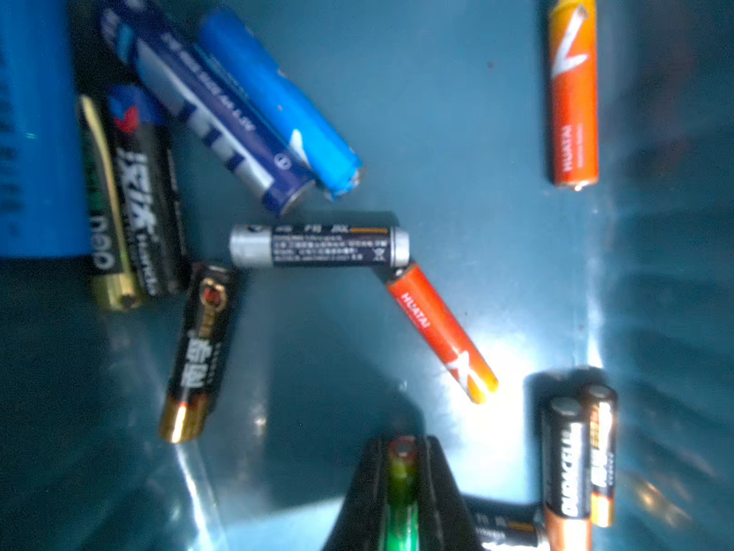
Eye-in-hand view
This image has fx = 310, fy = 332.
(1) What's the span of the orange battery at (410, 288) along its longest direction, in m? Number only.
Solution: 0.043
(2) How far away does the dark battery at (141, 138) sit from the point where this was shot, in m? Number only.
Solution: 0.069
